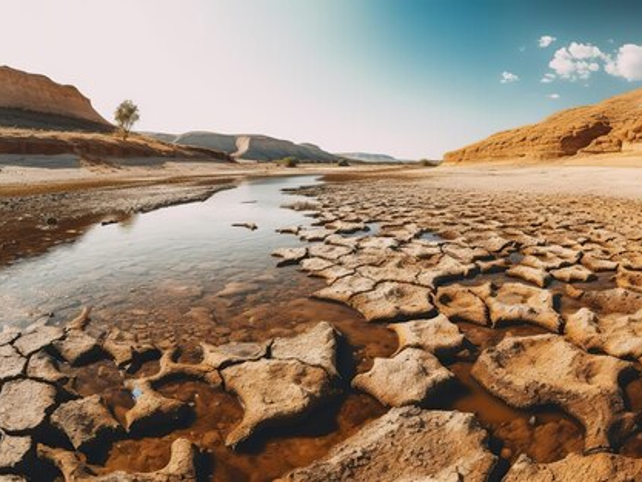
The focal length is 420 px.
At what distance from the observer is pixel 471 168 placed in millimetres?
32677

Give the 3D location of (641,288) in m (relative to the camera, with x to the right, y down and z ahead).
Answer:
(3.18, 0.48, 3.72)

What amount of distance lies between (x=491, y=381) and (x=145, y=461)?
6.33 ft

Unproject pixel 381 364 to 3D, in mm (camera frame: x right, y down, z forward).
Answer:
(405, 807, 2692)

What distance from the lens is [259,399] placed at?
245cm

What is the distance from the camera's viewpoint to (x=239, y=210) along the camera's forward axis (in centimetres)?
1112

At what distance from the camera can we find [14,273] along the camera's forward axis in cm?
553

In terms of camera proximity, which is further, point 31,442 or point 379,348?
point 379,348

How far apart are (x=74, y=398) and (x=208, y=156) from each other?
150 ft

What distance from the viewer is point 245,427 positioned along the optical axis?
2.22 metres

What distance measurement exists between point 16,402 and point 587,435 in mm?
3066

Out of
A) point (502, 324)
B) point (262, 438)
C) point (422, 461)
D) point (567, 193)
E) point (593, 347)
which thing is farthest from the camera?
point (567, 193)

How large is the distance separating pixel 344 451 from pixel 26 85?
78.7 meters

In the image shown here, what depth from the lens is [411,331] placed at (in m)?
3.14

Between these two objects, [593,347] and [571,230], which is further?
[571,230]

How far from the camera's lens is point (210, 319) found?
3.77 meters

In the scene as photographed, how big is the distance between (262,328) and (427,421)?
1773 mm

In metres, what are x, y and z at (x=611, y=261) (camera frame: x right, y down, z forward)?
(3.59, 0.25, 4.67)

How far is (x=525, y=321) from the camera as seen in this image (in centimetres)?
325

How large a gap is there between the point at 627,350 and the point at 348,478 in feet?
7.07

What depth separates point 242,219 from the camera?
9.49m

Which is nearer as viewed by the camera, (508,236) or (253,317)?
(253,317)

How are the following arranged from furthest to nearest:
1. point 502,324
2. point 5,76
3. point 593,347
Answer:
point 5,76 → point 502,324 → point 593,347
